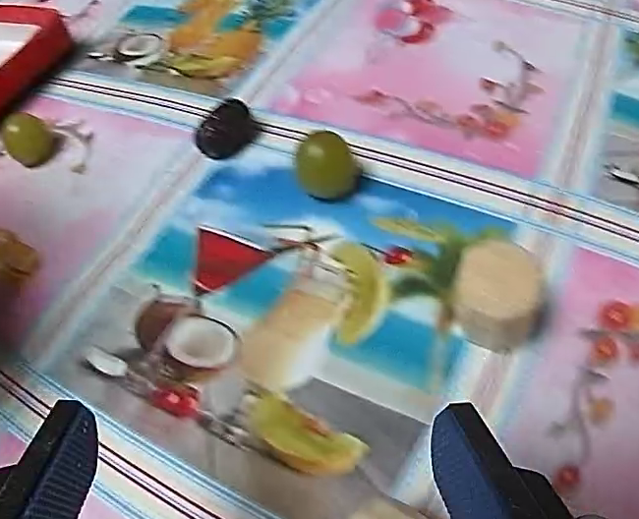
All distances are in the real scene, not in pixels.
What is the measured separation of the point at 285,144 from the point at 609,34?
0.181m

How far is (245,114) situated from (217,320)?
9.5 centimetres

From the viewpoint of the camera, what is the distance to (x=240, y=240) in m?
0.226

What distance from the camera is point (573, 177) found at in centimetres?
22.3

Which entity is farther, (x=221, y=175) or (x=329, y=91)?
(x=329, y=91)

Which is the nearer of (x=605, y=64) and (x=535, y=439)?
(x=535, y=439)

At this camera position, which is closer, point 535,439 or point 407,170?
point 535,439

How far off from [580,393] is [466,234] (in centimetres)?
7.1

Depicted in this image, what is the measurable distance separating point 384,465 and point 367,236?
0.084 meters

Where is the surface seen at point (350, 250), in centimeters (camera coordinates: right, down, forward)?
(1.1, -0.3, 21.6)

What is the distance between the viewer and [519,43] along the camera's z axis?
0.277 meters

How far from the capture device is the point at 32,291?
22.4cm

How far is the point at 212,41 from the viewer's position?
31.5 cm

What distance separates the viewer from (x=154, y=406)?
0.616 ft

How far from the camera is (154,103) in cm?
28.7

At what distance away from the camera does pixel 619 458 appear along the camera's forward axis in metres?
0.157

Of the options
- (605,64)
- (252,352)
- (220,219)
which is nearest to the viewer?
(252,352)

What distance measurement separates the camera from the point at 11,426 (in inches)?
7.38

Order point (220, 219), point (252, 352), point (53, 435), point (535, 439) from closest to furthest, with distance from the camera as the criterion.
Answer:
point (53, 435), point (535, 439), point (252, 352), point (220, 219)

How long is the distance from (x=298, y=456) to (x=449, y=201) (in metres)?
0.109

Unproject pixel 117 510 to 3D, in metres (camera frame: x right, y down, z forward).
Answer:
(-0.060, 0.077, 0.167)

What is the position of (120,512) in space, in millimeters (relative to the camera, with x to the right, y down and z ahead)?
(-59, 78, 166)

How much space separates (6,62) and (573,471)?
12.81 inches
